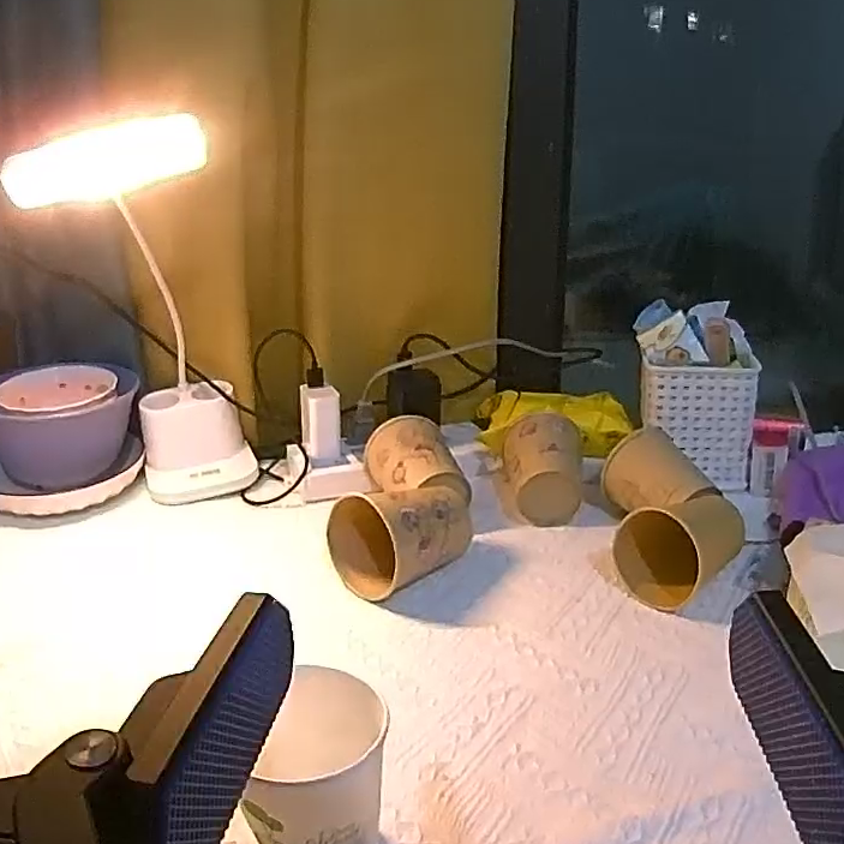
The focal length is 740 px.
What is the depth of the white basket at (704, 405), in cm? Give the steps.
Real span: about 9.6 cm
Opposite edges: (643, 422), (752, 426)
Span in pixels = sqrt((752 - 643)^2 + (426 - 422)^2) = 109 px
Depth = focal length * real span / span in pixels = 740 * 9.6 / 109 = 65.2 cm
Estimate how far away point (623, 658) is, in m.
0.42
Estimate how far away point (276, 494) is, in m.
0.60
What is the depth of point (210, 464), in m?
0.61
